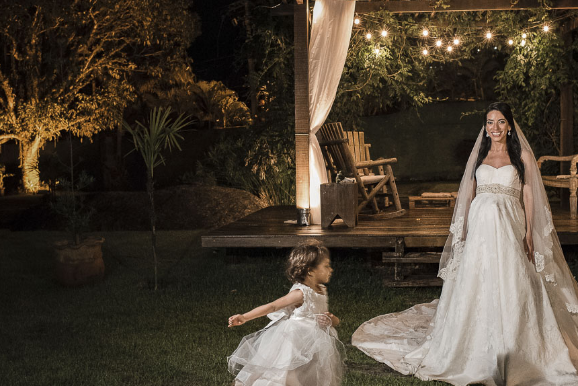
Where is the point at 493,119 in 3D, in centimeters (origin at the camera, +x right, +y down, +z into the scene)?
(111, -40, 406)

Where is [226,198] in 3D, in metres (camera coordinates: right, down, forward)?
(-0.89, 0.07, 10.86)

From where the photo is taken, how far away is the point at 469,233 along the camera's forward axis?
4188 millimetres

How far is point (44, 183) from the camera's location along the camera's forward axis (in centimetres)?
1828

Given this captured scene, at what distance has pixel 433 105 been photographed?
15.4m

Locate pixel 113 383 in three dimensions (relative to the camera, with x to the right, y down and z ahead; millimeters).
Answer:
(-939, 1024, 4110)

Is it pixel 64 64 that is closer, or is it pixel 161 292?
pixel 161 292

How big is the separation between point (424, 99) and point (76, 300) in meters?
5.68

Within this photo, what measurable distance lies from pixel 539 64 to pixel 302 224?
426cm

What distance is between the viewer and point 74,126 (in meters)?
17.2

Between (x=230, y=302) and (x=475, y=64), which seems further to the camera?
(x=475, y=64)

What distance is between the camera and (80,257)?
6.86m

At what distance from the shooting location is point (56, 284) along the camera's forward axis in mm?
7040

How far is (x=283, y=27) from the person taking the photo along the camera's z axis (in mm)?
9719

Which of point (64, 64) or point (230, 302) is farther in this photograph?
point (64, 64)

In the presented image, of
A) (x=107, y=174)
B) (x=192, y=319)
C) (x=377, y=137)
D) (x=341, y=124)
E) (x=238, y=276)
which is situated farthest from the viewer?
(x=107, y=174)

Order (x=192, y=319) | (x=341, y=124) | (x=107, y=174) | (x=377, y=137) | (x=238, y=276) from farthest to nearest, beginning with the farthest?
(x=107, y=174), (x=377, y=137), (x=341, y=124), (x=238, y=276), (x=192, y=319)

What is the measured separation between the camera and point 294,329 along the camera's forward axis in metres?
3.20

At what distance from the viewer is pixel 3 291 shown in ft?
22.1

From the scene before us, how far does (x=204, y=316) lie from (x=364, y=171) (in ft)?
14.9

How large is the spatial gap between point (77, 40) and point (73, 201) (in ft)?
35.7

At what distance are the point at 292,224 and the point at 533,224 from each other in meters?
3.83

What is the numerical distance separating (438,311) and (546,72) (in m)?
6.35
